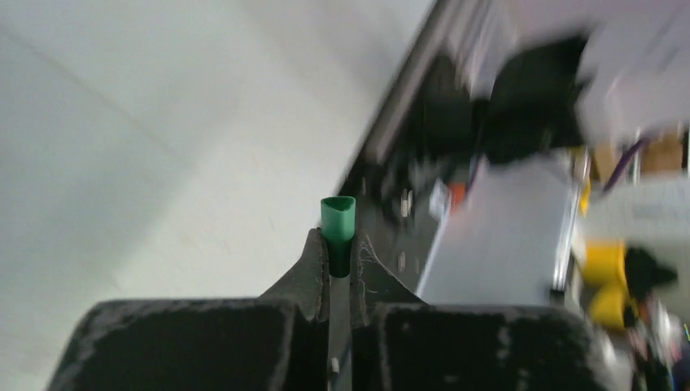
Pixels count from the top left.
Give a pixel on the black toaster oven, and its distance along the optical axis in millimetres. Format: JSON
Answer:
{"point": null, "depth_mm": null}
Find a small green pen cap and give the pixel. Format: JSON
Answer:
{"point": [338, 213]}
